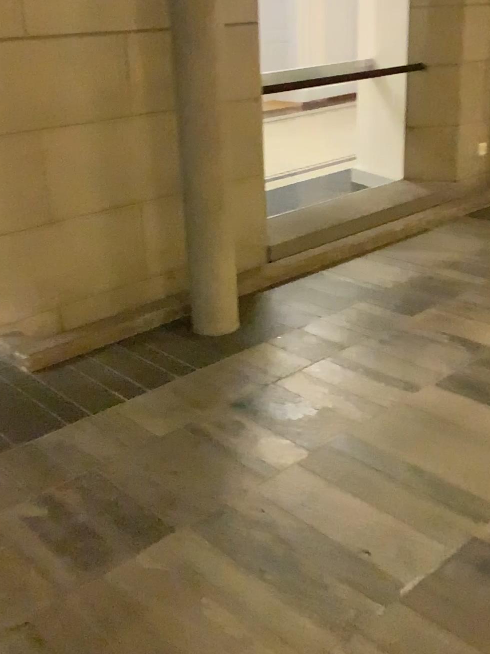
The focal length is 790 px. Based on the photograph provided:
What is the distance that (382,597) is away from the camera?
205cm

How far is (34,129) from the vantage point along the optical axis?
11.0 ft

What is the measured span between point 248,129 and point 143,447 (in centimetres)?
189

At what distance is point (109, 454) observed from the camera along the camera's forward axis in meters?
2.70

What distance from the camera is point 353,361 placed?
3291 millimetres

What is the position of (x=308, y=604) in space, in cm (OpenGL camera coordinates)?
(16, -69, -204)

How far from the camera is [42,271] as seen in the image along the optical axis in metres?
3.58

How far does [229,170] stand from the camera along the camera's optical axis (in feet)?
11.8

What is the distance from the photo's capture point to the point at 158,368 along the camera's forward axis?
3.30m

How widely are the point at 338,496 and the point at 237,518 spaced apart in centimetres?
32

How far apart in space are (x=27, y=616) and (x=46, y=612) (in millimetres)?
45

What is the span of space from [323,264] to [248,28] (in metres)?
1.32

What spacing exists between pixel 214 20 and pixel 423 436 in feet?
6.33

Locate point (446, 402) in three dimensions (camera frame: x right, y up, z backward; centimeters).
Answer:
(74, -28, -295)

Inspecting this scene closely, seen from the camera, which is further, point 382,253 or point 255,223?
point 382,253

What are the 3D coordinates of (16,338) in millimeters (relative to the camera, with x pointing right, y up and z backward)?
(-1014, -52, -3530)

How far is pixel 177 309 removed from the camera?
12.7 feet

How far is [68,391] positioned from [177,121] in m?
1.35

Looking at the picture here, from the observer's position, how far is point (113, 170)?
3.69 meters
